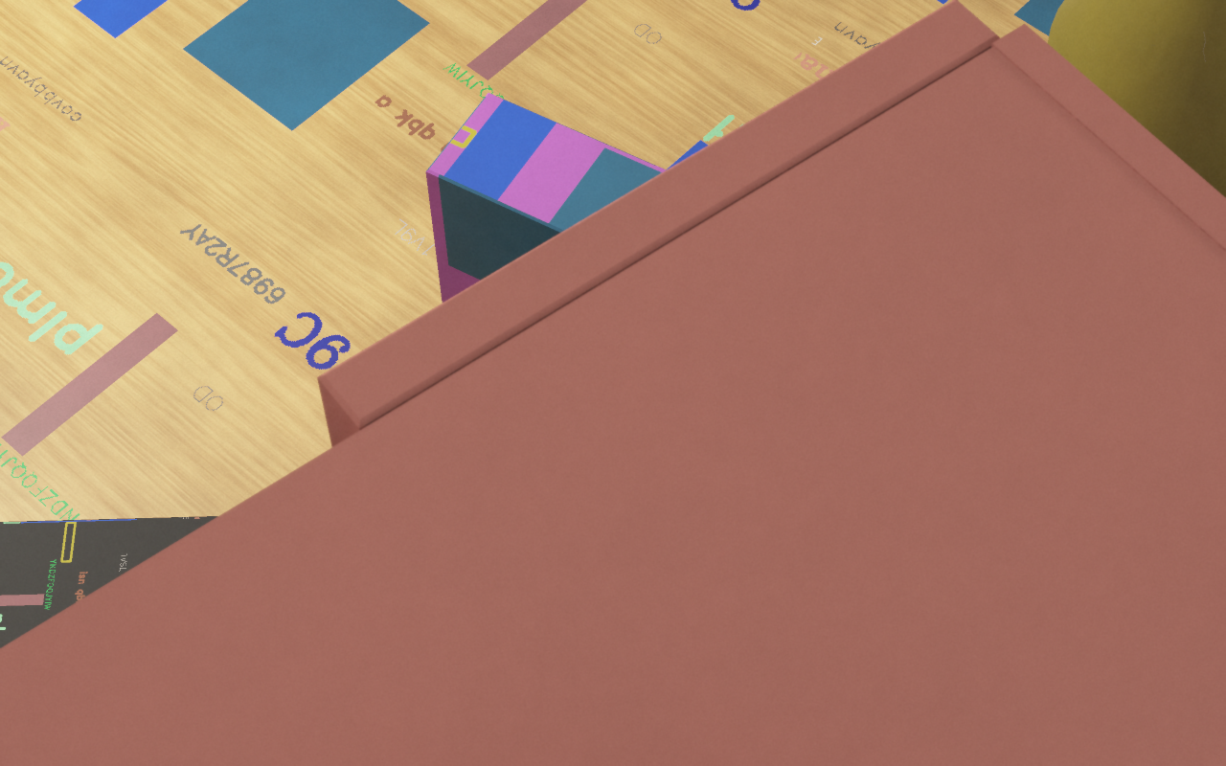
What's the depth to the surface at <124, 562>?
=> ~80.7 centimetres
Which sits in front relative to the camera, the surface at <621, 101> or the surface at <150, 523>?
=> the surface at <150, 523>
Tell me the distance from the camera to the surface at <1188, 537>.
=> ~39.5 centimetres
